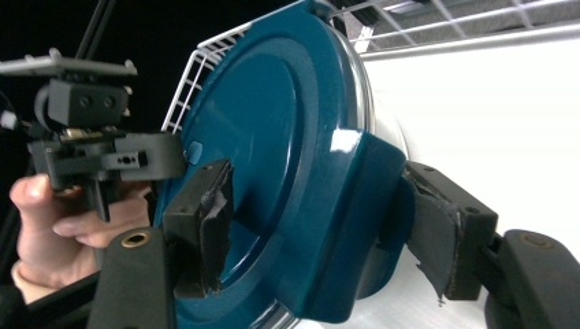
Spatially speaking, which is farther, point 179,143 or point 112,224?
point 112,224

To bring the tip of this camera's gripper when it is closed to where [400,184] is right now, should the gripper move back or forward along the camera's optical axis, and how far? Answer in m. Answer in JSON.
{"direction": "back", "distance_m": 0.026}

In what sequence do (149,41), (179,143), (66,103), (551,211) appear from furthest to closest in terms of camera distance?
1. (149,41)
2. (551,211)
3. (66,103)
4. (179,143)

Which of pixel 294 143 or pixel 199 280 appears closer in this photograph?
pixel 199 280

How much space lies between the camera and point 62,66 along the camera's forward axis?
8.16 inches

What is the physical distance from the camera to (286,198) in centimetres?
9.1

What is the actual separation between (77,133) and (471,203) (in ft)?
0.787

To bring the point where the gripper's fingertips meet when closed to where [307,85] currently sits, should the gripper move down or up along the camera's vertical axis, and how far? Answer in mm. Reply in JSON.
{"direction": "up", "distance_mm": 33}

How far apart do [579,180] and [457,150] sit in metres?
0.093

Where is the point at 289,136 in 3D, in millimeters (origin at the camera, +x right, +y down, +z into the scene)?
(0, -9, 96)

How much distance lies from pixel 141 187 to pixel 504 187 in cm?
30.9

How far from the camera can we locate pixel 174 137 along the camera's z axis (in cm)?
15.6

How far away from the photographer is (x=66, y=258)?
0.241 m

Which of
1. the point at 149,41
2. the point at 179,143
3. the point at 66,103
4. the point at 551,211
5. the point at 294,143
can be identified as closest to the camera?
the point at 294,143

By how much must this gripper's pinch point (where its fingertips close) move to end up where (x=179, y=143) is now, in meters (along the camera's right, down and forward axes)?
(-0.068, -0.018, 0.048)

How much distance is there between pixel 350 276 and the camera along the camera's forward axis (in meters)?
0.078

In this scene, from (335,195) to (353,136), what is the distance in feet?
0.051

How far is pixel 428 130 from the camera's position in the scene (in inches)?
12.85

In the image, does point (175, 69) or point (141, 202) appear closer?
point (141, 202)

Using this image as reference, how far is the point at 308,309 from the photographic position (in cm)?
7.5

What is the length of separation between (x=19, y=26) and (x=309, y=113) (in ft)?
3.463

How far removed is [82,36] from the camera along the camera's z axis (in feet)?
2.809

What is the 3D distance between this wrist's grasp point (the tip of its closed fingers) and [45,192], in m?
0.178

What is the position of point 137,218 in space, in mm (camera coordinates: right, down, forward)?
(-124, 44, 241)

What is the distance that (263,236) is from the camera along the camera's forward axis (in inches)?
3.70

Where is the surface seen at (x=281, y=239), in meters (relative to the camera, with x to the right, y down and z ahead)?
(-0.002, 0.022, 0.088)

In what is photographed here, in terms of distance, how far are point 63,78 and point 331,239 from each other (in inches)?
9.13
